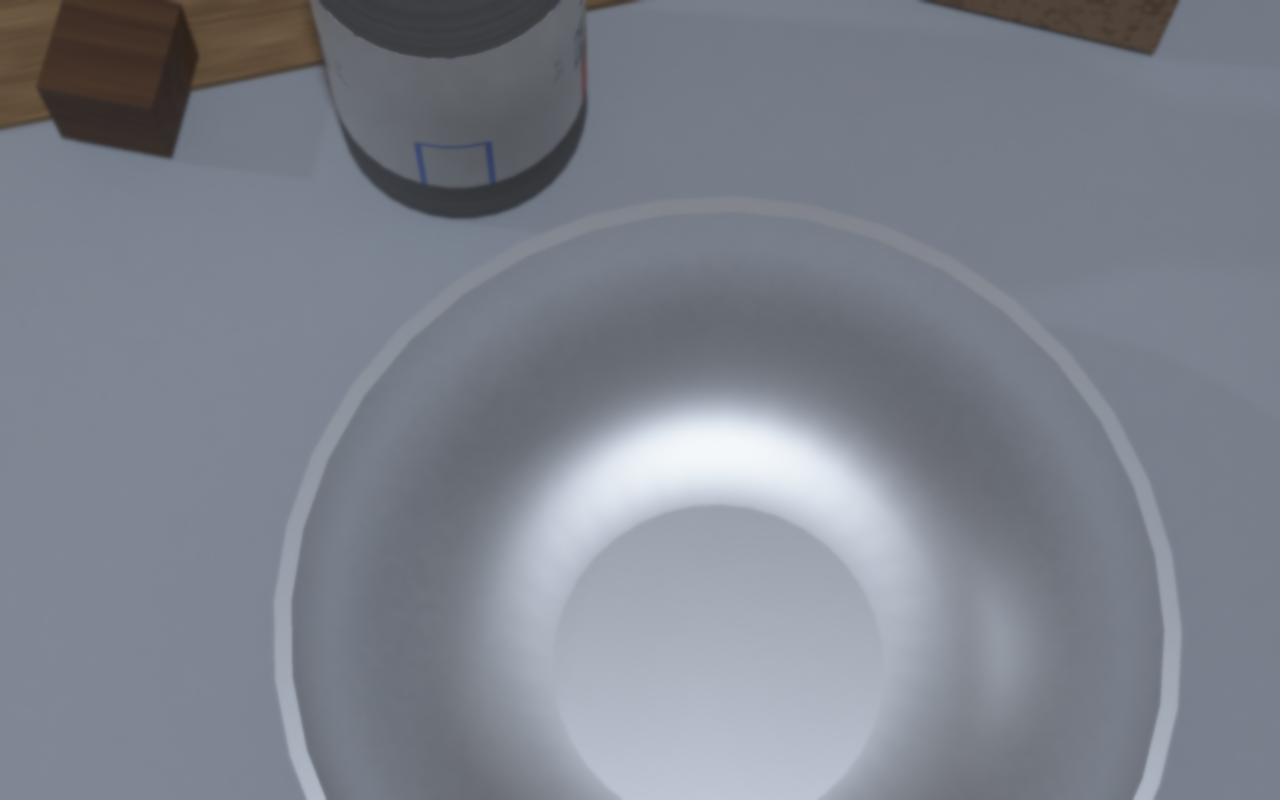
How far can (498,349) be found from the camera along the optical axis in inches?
18.37

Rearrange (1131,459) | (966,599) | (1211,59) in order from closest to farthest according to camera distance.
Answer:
(1131,459)
(966,599)
(1211,59)

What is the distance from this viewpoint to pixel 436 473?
46.7 centimetres

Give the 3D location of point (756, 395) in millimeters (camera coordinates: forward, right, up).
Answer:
(481, 22, 1)

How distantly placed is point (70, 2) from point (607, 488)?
0.464 feet

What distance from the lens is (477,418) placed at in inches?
18.49

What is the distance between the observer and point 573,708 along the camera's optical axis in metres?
0.467

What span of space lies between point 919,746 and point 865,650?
0.021 m

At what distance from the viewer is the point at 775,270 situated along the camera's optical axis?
46.9 centimetres

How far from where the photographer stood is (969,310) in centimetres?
45.7

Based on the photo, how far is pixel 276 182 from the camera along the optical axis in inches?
19.83

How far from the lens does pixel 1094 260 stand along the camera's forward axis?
0.500 metres

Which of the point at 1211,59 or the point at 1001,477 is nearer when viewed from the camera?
the point at 1001,477

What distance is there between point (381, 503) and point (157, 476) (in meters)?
0.053

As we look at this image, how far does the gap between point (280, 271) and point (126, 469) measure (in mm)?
50

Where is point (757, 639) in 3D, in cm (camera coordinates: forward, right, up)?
(47.1, 2.2, -4.5)

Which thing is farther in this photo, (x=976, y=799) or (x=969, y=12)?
(x=969, y=12)
